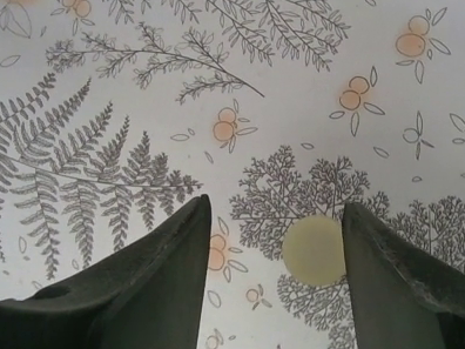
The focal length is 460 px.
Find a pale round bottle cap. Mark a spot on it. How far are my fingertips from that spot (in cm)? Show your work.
Where the fingertips would meet: pixel (276, 210), depth ≈ 14.9 cm
Pale round bottle cap: pixel (311, 246), depth ≈ 20.6 cm
Ahead = object depth − fingertip depth = 20.6 − 14.9 = 5.7 cm
Right of the fingertips ≈ 1.5 cm
Down from the fingertips ≈ 2.3 cm
Straight-line distance = √(ahead² + right² + down²) = √(5.7² + 1.5² + 2.3²) = 6.3 cm
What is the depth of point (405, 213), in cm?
20.1
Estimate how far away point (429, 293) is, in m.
0.076
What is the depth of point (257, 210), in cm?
21.3
